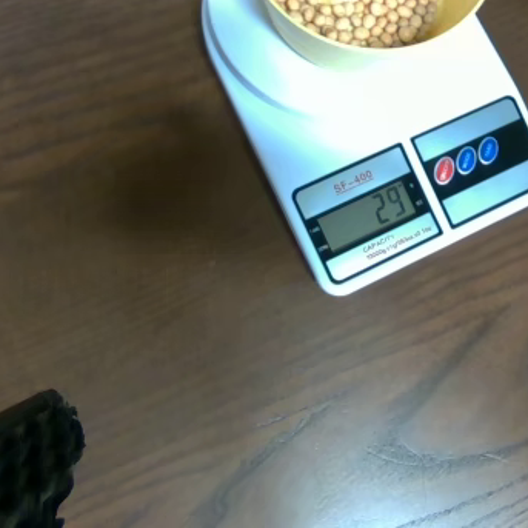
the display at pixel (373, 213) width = 20mm
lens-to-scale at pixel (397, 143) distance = 275mm
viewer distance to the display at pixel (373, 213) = 271mm
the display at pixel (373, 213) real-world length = 50mm
